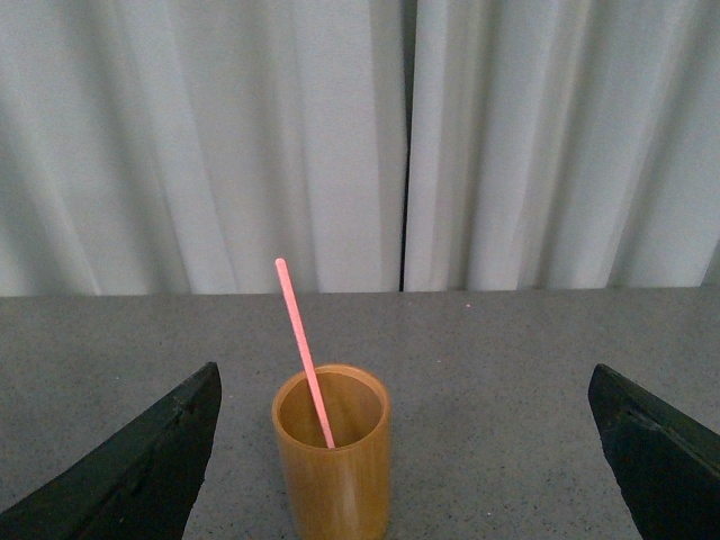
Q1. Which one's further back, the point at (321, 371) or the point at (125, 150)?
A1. The more distant is the point at (125, 150).

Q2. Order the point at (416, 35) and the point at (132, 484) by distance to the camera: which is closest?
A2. The point at (132, 484), I think.

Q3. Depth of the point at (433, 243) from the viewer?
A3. The depth is 24.5 inches.

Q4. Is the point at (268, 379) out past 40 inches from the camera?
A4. No.

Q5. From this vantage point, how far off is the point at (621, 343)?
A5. The depth is 21.8 inches.

